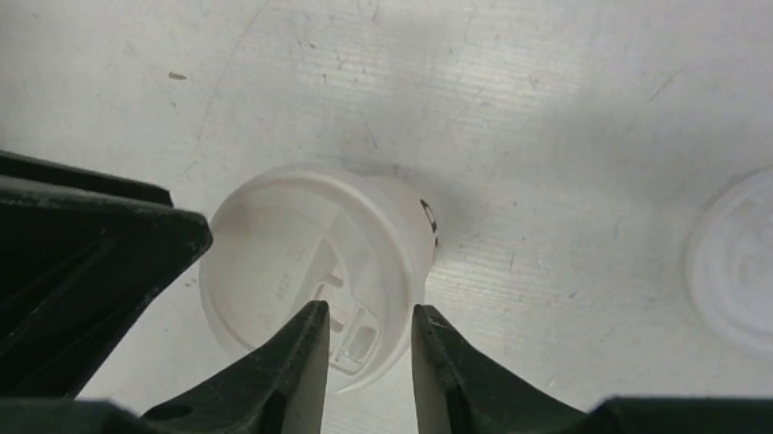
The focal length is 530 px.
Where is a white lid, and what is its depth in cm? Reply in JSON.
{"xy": [752, 244], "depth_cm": 23.6}
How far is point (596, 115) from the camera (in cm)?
25.7
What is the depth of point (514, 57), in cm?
26.2
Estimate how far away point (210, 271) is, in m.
0.201
